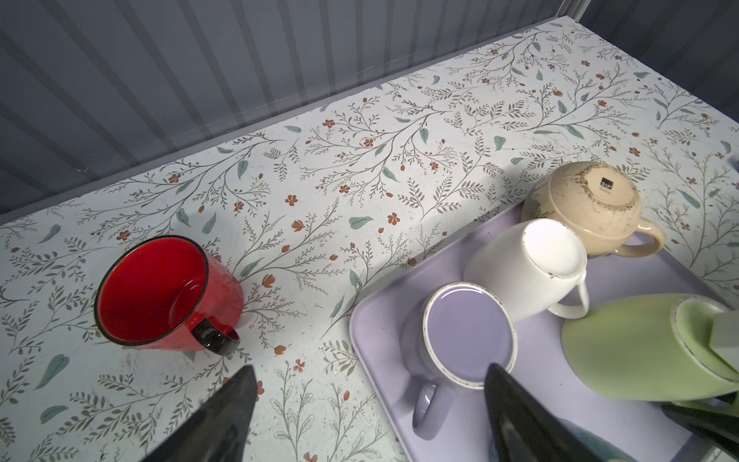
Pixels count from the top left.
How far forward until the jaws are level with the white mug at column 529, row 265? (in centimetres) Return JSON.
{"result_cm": 11.4}
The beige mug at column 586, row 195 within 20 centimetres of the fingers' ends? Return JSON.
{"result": false}
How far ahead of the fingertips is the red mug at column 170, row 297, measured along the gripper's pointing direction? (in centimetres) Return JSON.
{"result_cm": 16.2}
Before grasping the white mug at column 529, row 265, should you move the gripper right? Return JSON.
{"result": true}
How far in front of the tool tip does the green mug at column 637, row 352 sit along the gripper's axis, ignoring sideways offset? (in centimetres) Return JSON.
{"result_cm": 8.2}
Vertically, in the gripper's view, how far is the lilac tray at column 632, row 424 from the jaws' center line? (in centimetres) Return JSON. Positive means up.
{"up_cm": -17.8}
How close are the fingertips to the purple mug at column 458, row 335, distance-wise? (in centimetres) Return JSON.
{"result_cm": 13.0}
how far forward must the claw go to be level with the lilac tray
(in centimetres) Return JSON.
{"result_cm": 8.0}
